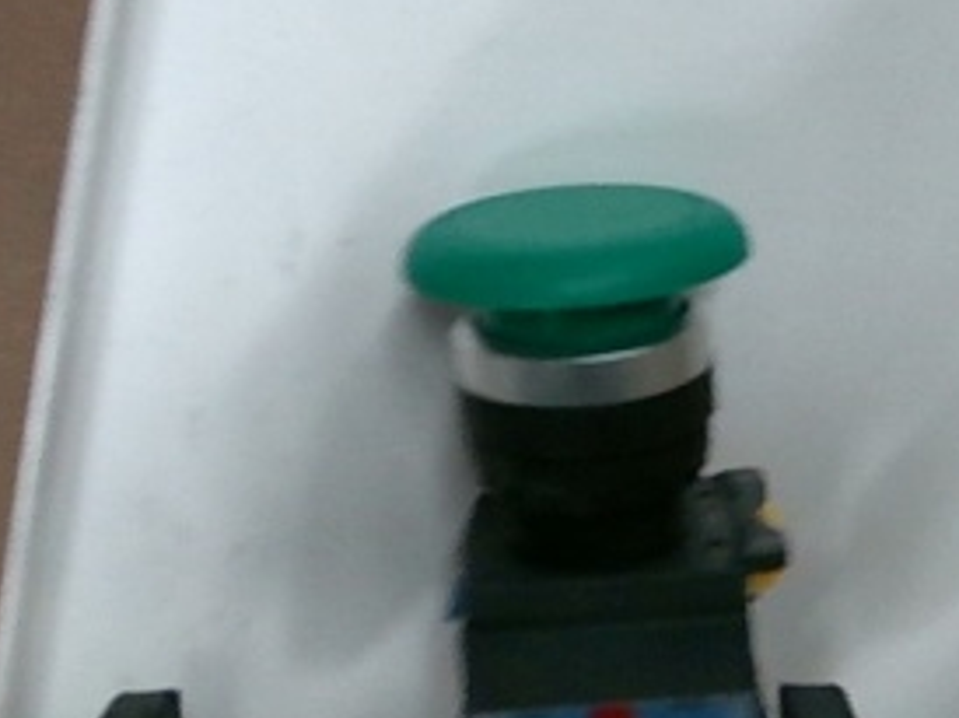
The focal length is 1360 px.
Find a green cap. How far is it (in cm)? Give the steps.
Position in the image: (565, 271)
Edges: (407, 271), (729, 271)
Size in pixels = 729 - 407 = 322 px
True size: about 4.2 cm
Depth = focal length * true size / size in pixels = 1360 * 4.2 / 322 = 17.7 cm
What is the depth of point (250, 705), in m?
0.23
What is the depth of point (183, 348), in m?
0.21
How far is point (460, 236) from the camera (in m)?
0.18
